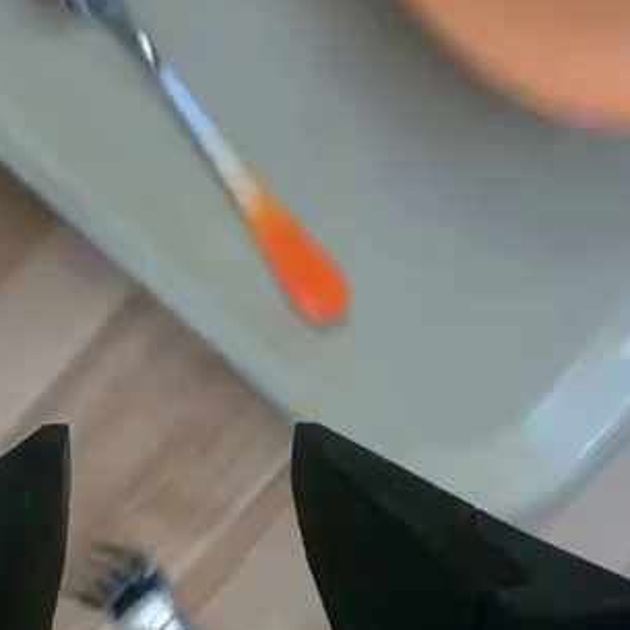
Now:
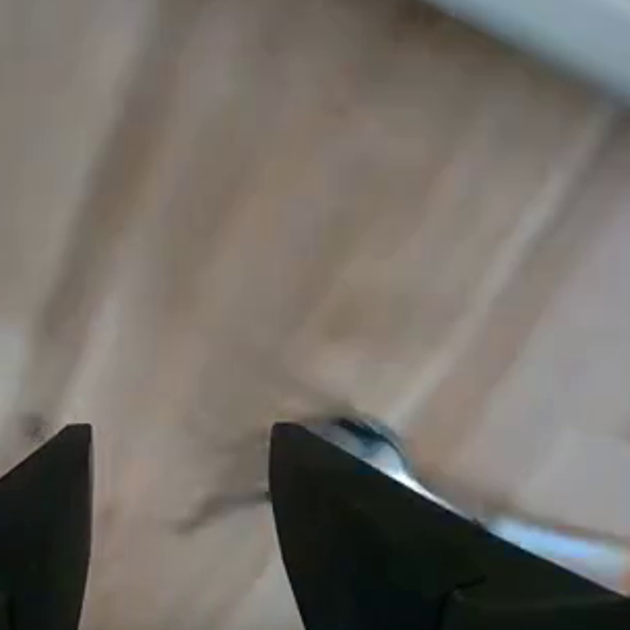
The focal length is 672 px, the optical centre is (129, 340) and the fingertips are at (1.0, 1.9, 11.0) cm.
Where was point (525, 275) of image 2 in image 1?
[256, 509]
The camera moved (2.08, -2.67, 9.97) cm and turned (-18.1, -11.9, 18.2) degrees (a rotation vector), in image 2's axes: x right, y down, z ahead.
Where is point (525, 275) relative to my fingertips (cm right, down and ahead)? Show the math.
In image 1: (256, 509)
Lens distortion: small
Corrected for the turn = (256, 509) rotated by (18.1, 11.9, -18.2) degrees = (419, 227)
Parallax in x = 419 - 525 = -106 px
Pixels from centre = 419 - 129 = 290 px
Depth = (focal length * move right - pixels from centre * move ahead) / parallax = (672 * 2.08 - 290 * 9.97) / (-106) = (1397.76 - 2891.3) / (-106) = -1493.54 / (-106) = 14.1 cm
Right of the camera = (x - centre x) * depth / focal length = (525 - 129) * 14.1 / 672 = 8.3 cm
Down from the camera = (y - centre y) * depth / focal length = (275 - 340) * 14.1 / 672 = -1.4 cm
From the fingertips = (right, down, depth) - fingertips = (8.3, -1.4, 14.1) - (1.0, 1.9, 11.0) = (7.3, -3.3, 3.1) cm
Is that point where the fingertips would close? no
